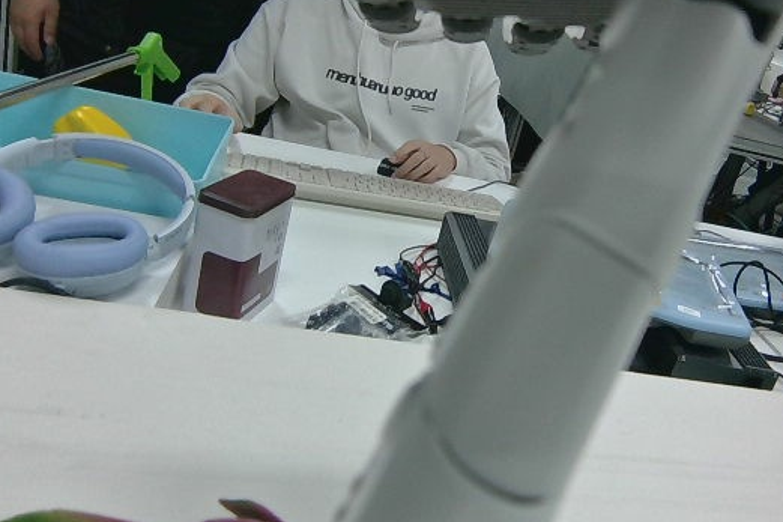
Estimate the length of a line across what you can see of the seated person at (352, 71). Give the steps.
Physical span ≈ 55.8 cm
Opposite edges: (238, 38), (499, 115)
Apparent span = √((499 - 238)² + (115 - 38)²) = 272 px
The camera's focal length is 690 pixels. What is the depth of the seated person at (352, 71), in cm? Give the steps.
Distance = focal length · physical span / apparent span = 690 · 55.8 / 272 = 141.6 cm
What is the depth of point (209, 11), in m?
1.423
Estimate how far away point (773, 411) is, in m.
0.633
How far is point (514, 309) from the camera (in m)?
0.087
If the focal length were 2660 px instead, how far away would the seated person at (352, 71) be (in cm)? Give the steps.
Distance = focal length · physical span / apparent span = 2660 · 55.8 / 272 = 545.7 cm
